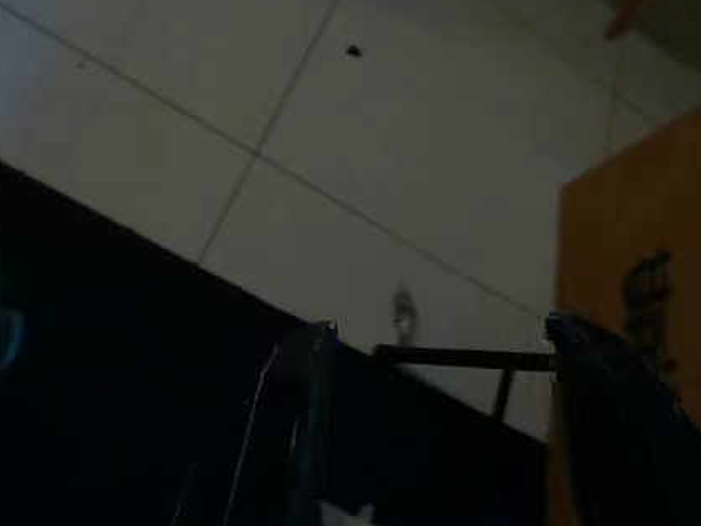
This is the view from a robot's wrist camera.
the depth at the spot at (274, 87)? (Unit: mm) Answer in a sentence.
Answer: In camera coordinates, the spot at (274, 87) has a depth of 978 mm.
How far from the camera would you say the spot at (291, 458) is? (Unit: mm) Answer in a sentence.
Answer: The distance from the camera to the spot at (291, 458) comes out to 79 mm.
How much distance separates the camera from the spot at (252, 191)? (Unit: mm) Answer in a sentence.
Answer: The range from the camera to the spot at (252, 191) is 902 mm.
